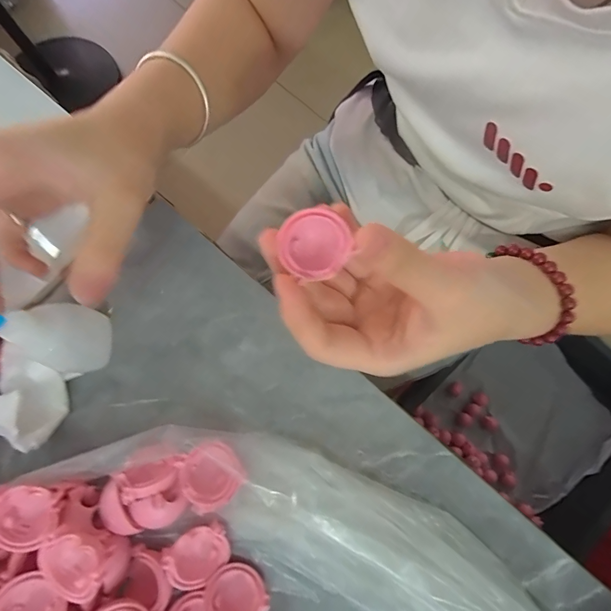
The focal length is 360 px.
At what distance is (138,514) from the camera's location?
0.176m

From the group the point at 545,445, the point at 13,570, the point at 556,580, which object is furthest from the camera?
the point at 545,445

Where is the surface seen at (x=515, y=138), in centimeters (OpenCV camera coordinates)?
(13.1, -10.4, 22.4)

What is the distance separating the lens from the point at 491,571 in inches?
7.23

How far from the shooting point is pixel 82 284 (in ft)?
0.563

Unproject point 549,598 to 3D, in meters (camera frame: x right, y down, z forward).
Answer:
(0.129, 0.155, 0.190)

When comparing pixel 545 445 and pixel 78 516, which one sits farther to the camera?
pixel 545 445

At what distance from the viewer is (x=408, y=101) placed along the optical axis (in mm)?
273

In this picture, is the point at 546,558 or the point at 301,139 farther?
the point at 301,139

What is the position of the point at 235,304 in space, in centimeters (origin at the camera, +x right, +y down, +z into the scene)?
(-4.5, -0.1, 22.8)

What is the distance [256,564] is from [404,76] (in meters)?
0.322

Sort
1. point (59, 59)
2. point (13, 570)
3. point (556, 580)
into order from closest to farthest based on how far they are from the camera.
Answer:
1. point (13, 570)
2. point (556, 580)
3. point (59, 59)

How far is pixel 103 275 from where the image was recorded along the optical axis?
0.579ft

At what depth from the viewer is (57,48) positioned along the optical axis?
1.189 m

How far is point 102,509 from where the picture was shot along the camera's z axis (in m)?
0.175

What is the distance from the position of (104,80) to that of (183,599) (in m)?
1.583

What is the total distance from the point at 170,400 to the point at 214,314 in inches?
2.24

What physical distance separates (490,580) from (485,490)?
1.63 inches

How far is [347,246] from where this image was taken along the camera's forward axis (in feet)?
0.485

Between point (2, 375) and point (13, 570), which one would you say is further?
point (2, 375)

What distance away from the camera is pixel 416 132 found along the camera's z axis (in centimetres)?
29.3

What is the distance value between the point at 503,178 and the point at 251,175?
294 millimetres

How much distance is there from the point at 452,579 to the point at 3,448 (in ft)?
0.871
